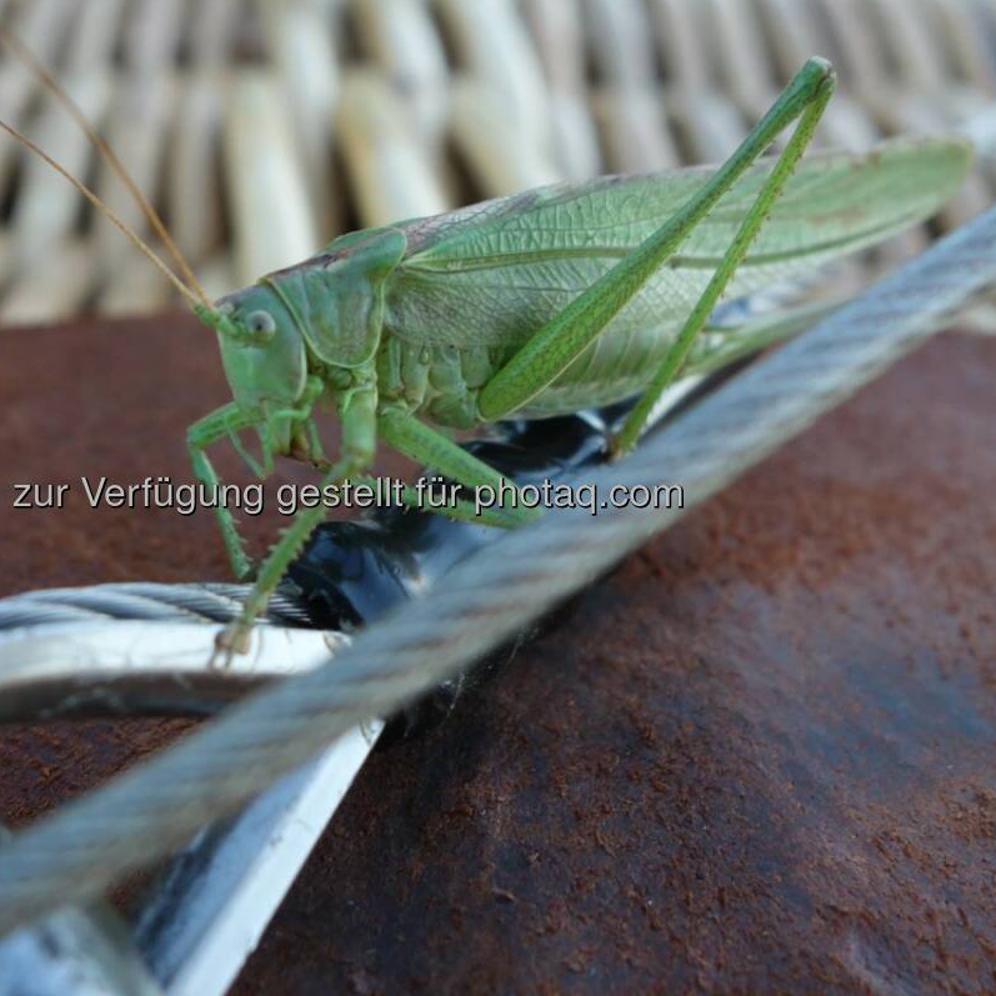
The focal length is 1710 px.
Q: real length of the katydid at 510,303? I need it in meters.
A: 0.048 meters
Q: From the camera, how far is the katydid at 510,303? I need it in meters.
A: 0.109 meters
